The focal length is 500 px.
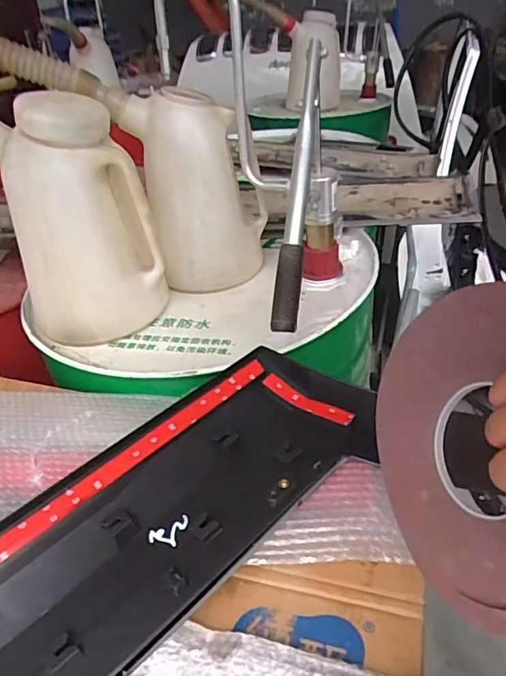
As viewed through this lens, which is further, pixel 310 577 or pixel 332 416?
pixel 332 416

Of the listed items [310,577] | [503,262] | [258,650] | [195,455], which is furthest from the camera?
[503,262]

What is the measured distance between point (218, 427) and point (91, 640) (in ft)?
0.675

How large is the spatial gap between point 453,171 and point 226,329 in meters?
1.413

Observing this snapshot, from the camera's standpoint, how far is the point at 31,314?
701mm

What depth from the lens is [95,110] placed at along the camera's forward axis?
59.7 cm

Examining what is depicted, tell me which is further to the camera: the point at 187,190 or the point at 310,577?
the point at 187,190

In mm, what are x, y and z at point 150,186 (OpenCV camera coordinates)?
(-151, -224, 735)

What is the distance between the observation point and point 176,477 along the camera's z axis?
0.463 meters

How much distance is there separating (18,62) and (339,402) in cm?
61.1

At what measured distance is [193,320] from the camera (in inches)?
28.70

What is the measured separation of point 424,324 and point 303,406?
0.220 m

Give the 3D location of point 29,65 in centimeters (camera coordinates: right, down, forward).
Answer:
(-30.0, -36.6, 67.0)

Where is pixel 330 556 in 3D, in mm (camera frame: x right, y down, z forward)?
(63, 177, 406)

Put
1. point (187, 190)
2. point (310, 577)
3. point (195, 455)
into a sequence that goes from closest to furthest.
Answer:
point (310, 577)
point (195, 455)
point (187, 190)

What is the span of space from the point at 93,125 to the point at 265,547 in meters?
0.501

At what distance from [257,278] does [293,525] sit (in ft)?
1.462

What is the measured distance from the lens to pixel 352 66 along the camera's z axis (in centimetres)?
207.6

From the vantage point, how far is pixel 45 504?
422 millimetres

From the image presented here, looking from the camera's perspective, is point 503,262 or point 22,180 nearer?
point 22,180

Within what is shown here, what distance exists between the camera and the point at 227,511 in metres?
0.444

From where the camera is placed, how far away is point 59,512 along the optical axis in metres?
0.420

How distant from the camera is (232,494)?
0.456 meters
